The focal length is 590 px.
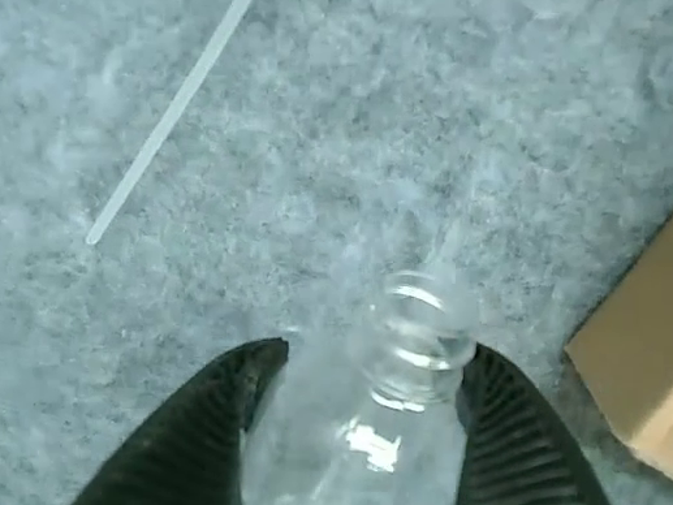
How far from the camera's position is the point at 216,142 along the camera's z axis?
14.5 centimetres

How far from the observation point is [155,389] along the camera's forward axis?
0.17m

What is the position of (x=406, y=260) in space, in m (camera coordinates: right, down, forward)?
(0.018, 0.002, 0.153)

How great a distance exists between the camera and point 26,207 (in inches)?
6.03

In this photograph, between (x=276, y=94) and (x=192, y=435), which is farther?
(x=276, y=94)

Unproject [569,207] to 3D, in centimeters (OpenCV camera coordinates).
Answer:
(5.9, -1.1, 14.5)

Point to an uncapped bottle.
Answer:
(389, 430)

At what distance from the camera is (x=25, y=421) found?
6.92 inches

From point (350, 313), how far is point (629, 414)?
0.07 metres

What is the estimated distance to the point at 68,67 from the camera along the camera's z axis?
0.14 meters

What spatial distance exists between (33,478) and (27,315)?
55 mm

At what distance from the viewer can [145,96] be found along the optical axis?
0.14m

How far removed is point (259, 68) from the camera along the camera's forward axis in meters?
0.14

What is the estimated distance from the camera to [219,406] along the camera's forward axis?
0.325 feet

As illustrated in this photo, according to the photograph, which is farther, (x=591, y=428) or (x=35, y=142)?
(x=591, y=428)

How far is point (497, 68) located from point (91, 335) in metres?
0.13

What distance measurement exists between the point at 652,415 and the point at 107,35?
0.475 feet

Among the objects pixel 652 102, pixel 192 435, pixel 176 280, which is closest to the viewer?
pixel 192 435
